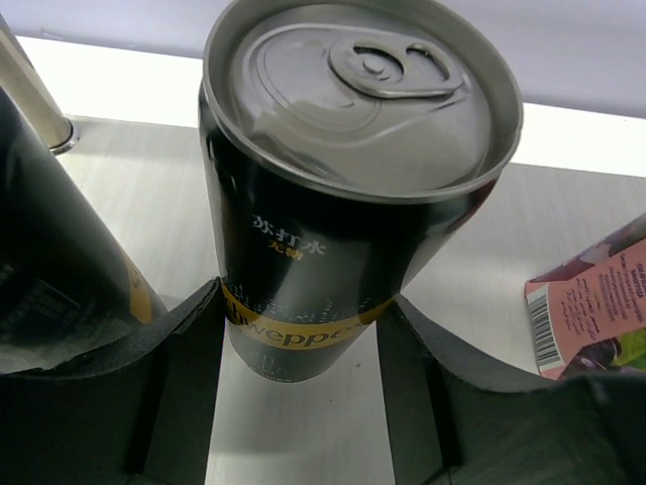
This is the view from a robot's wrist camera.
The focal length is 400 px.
the surface at (104,276) or the surface at (288,49) in front: surface at (288,49)
the surface at (504,34) or the surface at (105,354) in front: surface at (105,354)
distance between the surface at (105,354) and the surface at (104,276) (m): 0.026
camera range to the surface at (34,165) (m): 0.069
the surface at (288,49) → the surface at (334,41) length (m): 0.010
range to the surface at (414,130) (m): 0.073
depth at the surface at (334,41) (m): 0.079
